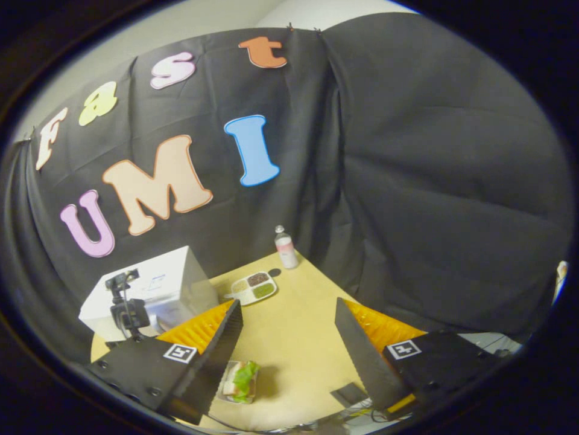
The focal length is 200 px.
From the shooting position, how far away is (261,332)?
1.469 ft

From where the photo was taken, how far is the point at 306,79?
25.22 inches

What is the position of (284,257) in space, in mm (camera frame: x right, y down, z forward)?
(-16, 166, 691)

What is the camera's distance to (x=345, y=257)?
1.005m

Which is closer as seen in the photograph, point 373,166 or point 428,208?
point 428,208

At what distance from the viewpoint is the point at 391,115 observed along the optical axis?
0.541m

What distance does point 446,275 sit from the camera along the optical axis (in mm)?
580

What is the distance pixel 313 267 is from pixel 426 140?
662 mm

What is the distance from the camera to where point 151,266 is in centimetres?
45.4

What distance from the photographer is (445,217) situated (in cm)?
51.8

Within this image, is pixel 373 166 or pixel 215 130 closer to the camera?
pixel 215 130

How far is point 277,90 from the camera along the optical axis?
63.3cm

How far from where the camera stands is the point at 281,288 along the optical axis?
621mm

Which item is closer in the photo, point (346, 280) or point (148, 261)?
point (148, 261)

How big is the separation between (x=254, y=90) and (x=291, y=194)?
515 millimetres

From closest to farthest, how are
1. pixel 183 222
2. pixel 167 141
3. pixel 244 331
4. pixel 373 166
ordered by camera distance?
pixel 244 331
pixel 167 141
pixel 183 222
pixel 373 166

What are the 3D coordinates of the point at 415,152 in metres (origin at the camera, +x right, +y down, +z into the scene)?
(0.437, -0.258, 0.528)

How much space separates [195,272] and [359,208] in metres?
0.765

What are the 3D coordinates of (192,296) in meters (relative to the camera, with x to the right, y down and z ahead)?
(-0.233, 0.215, 0.386)

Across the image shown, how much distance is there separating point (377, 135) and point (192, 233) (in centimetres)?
83.3

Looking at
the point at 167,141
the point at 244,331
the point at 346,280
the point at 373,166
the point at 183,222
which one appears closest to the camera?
the point at 244,331

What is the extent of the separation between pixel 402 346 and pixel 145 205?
76.9 centimetres

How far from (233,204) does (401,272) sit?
0.848m
